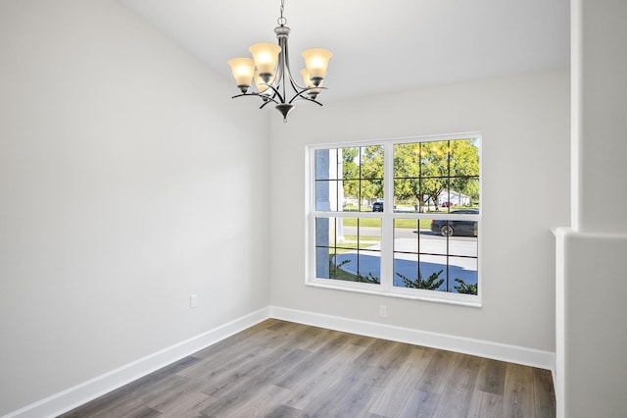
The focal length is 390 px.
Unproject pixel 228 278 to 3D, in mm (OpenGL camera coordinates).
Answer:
(-841, -685, -3826)

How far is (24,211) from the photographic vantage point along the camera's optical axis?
2.30 meters

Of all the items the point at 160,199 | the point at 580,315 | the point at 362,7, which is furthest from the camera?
the point at 160,199

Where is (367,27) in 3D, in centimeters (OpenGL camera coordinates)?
(40, 132, -283)

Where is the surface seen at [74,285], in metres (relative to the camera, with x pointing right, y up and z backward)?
(-1.58, -0.50, -2.55)

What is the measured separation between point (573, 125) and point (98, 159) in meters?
2.80

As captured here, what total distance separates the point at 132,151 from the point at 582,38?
279 centimetres

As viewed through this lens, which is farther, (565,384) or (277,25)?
(277,25)

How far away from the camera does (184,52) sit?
3338 mm

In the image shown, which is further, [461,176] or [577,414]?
[461,176]

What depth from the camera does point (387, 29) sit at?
283 centimetres

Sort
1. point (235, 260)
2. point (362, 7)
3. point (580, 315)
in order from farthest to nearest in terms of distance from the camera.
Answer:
point (235, 260), point (362, 7), point (580, 315)

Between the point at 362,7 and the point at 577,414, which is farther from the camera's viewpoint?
the point at 362,7

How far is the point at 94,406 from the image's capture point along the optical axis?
99.8 inches

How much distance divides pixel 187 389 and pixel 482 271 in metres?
2.52

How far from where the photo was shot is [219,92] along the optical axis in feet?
12.1

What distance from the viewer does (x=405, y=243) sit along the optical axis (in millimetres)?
3756

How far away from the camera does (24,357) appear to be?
2.30 metres

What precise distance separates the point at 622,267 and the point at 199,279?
3.04 metres

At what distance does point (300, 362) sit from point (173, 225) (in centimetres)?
156

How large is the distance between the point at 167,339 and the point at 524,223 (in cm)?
308

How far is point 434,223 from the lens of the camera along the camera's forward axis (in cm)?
361

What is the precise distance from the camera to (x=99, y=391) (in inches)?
105
